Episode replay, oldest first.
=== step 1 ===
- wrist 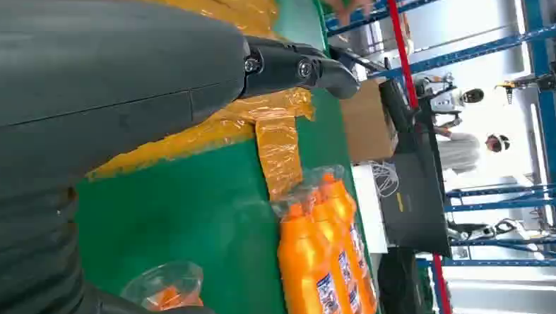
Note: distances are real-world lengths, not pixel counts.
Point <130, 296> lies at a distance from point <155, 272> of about 0.026 metres.
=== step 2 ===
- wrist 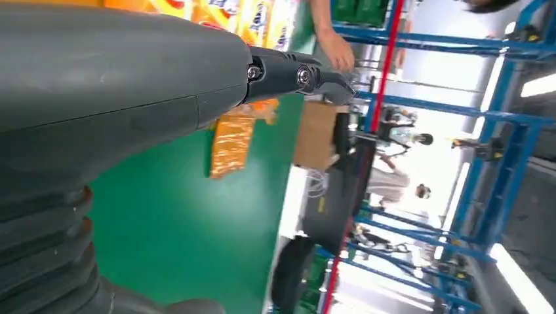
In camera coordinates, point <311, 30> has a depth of 0.843 metres.
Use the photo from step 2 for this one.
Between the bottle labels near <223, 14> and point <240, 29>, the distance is 0.064 metres.
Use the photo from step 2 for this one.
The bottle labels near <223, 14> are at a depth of 0.456 metres.
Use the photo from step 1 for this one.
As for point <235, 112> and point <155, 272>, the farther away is point <235, 112>.
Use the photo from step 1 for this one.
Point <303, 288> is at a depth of 0.387 metres.
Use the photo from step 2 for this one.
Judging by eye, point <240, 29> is 0.517 metres from the camera.
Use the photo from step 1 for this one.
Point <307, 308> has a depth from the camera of 0.382 metres.
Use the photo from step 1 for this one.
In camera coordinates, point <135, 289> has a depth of 0.233 metres.
